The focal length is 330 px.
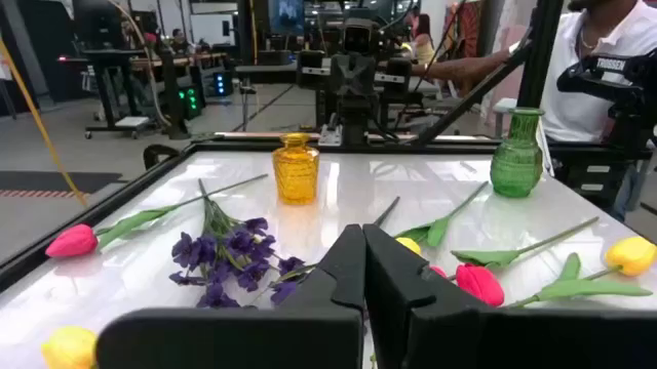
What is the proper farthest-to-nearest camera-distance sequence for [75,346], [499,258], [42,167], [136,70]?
[136,70]
[42,167]
[499,258]
[75,346]

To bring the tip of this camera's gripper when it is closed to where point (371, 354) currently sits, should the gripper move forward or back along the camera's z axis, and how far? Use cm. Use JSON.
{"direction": "forward", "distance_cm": 14.2}

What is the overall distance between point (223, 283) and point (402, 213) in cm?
27.1

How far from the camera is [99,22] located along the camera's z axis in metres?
3.580

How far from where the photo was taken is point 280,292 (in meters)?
0.307

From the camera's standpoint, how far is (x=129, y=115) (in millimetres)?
4621

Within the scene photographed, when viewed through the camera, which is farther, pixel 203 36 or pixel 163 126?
pixel 203 36

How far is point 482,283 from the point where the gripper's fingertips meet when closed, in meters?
0.235

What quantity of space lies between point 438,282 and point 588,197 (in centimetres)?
88.2

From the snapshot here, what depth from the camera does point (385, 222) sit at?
459 mm

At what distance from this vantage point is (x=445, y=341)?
46mm

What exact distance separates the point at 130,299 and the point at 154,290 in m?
0.021

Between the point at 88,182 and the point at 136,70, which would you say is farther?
the point at 136,70

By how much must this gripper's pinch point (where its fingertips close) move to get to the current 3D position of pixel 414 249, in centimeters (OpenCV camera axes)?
(8.0, 4.8, 25.1)

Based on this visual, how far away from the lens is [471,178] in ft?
1.973

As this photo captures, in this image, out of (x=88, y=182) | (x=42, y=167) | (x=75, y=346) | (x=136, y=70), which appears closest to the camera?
(x=75, y=346)

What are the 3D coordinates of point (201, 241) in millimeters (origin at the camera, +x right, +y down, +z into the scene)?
(-127, 53, 326)

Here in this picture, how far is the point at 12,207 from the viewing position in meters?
2.402

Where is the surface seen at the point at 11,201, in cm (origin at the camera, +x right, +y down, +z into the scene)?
(-241.6, 10.2, 249.0)

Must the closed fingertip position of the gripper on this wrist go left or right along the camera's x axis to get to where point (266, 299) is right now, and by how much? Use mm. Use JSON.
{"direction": "left", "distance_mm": 70}

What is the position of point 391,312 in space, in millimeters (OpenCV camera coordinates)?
(13, 27, 72)

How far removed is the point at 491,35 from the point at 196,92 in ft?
13.979

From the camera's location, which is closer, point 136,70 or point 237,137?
point 237,137

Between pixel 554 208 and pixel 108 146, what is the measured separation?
4.421 metres

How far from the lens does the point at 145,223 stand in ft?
1.494

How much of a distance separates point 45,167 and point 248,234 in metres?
3.885

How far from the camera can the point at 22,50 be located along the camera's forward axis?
4.462 metres
